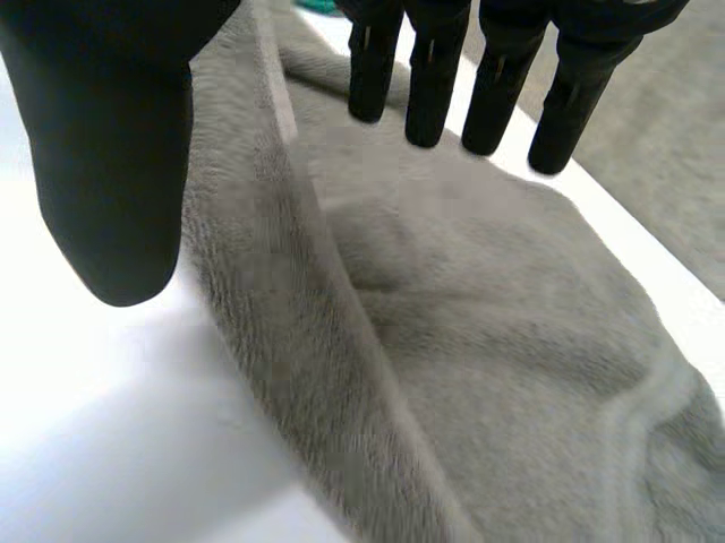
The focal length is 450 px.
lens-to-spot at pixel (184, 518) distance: 0.13m
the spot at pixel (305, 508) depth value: 0.15m
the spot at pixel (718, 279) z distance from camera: 0.54m
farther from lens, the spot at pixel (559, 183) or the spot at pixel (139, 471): the spot at pixel (559, 183)
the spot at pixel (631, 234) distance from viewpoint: 0.55m
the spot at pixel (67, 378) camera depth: 0.14m
